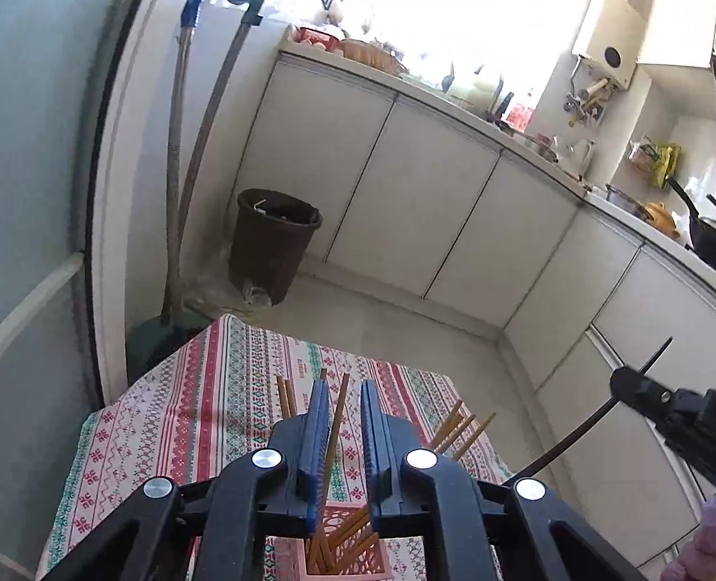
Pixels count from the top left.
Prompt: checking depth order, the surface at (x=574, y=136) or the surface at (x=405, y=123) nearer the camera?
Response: The surface at (x=405, y=123)

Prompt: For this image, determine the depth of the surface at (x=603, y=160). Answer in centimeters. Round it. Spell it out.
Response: One hundred thirty-seven centimetres

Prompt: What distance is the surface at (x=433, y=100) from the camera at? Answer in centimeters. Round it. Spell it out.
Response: Ninety-eight centimetres

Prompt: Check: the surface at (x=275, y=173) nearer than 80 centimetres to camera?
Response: No

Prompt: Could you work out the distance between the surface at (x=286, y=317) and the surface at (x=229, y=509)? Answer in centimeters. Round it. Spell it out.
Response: One hundred two centimetres

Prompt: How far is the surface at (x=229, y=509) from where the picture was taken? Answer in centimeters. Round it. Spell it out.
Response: Six centimetres

